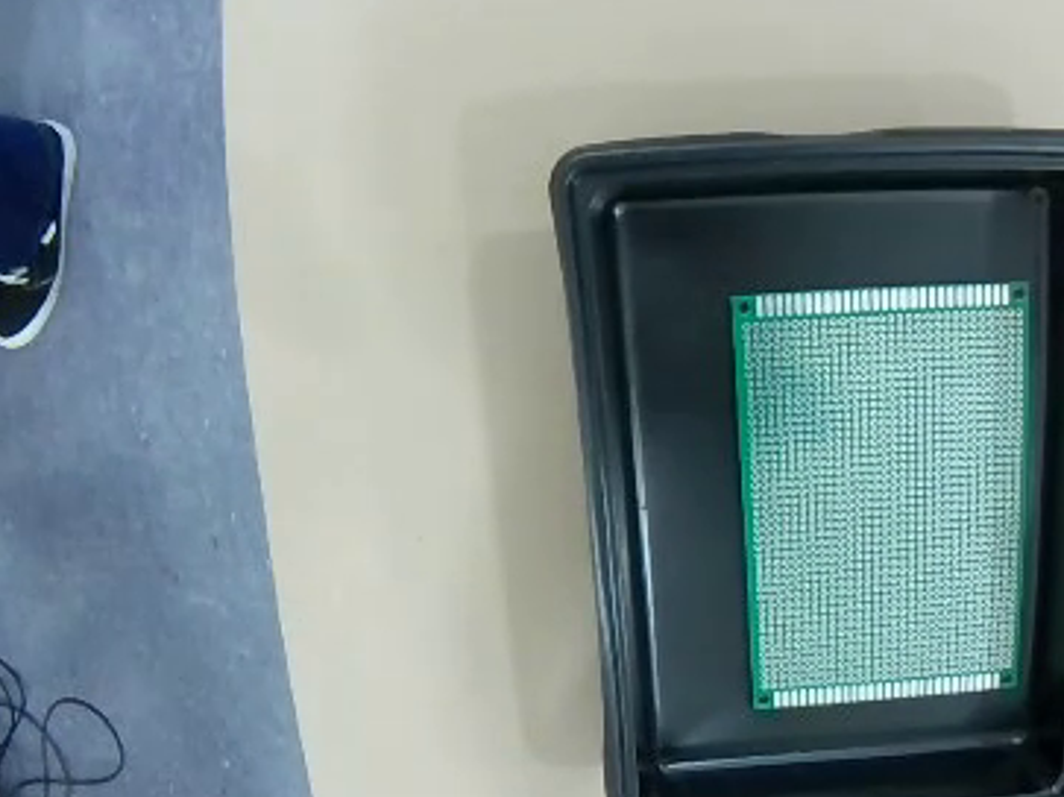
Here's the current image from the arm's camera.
Edge to edge, how wide is the BCB @ <883, 493>?
Answer:
approximately 8.1 cm
how far the BCB @ <883, 493> from the tray @ <593, 482>
Answer:
approximately 8.4 cm
